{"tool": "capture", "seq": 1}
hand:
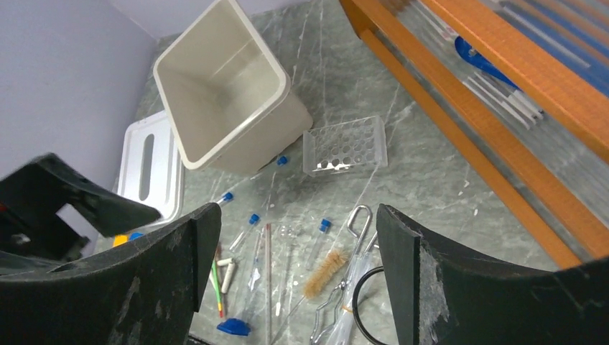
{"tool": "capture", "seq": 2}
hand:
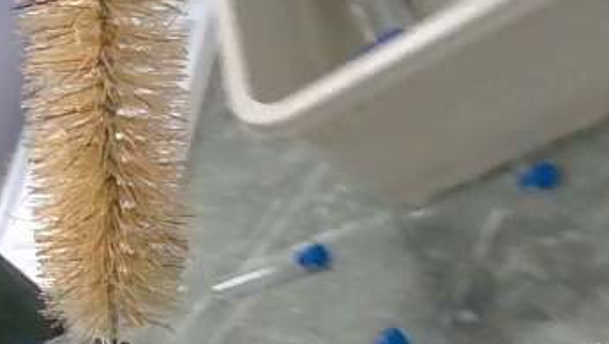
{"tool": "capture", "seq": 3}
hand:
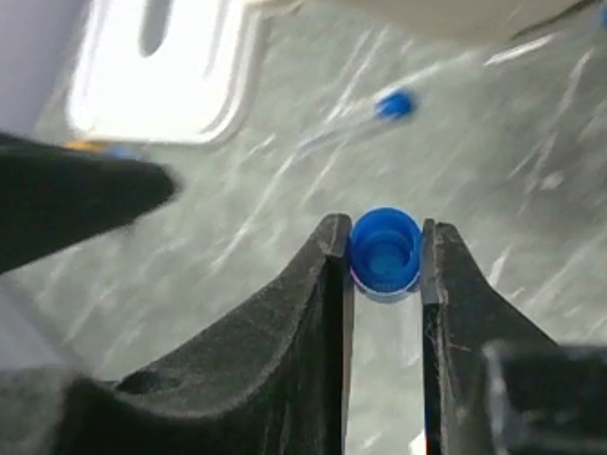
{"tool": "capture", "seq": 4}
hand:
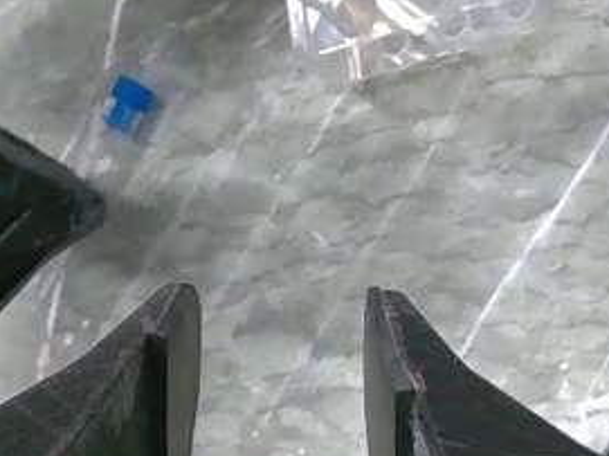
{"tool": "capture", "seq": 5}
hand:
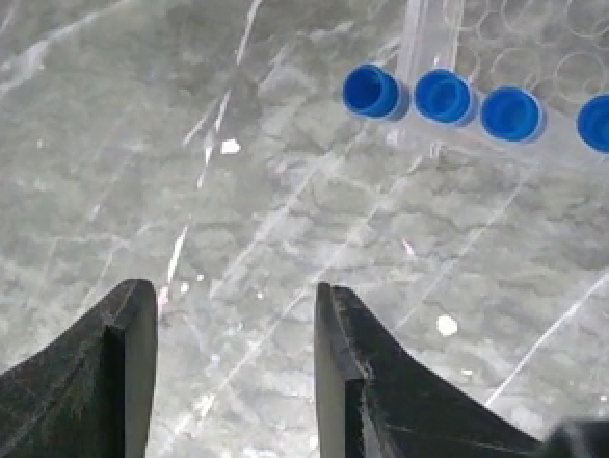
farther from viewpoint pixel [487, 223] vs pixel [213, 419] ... pixel [213, 419]
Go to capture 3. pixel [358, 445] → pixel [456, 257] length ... 12.2 inches
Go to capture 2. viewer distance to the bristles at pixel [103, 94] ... 4.5 inches
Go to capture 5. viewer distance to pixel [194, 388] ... 14.3 inches
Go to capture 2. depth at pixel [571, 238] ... 16.8 inches
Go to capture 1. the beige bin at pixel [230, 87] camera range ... 27.6 inches
